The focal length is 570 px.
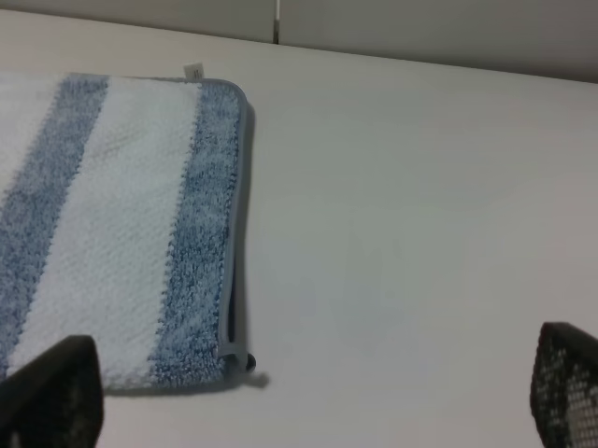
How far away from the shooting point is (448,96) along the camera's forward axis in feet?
2.043

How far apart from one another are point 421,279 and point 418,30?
0.316 meters

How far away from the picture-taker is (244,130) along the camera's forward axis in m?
0.528

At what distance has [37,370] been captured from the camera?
0.315 feet

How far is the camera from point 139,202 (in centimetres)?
46.7

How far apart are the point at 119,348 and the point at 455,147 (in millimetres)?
367

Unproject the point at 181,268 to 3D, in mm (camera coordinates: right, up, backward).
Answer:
(-89, -33, -427)

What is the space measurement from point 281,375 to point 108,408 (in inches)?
4.49

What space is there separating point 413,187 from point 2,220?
34.4cm

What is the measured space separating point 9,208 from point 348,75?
37.3 centimetres

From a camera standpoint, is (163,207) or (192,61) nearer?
(163,207)

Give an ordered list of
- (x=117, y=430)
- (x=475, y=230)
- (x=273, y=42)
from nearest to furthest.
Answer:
1. (x=117, y=430)
2. (x=475, y=230)
3. (x=273, y=42)

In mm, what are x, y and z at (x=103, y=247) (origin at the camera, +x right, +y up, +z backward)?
(-150, -18, -433)

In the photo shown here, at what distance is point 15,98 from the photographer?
0.529 metres

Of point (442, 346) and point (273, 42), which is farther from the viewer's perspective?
point (273, 42)

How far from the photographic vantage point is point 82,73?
598 mm

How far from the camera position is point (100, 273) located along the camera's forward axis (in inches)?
16.55

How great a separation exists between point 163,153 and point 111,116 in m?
0.067

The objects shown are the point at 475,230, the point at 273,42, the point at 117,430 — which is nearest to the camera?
the point at 117,430

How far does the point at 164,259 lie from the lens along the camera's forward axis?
1.409 feet

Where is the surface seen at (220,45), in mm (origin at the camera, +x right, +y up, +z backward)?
(-92, 207, -660)

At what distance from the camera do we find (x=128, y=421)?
37.1cm

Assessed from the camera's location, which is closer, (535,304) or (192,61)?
(535,304)
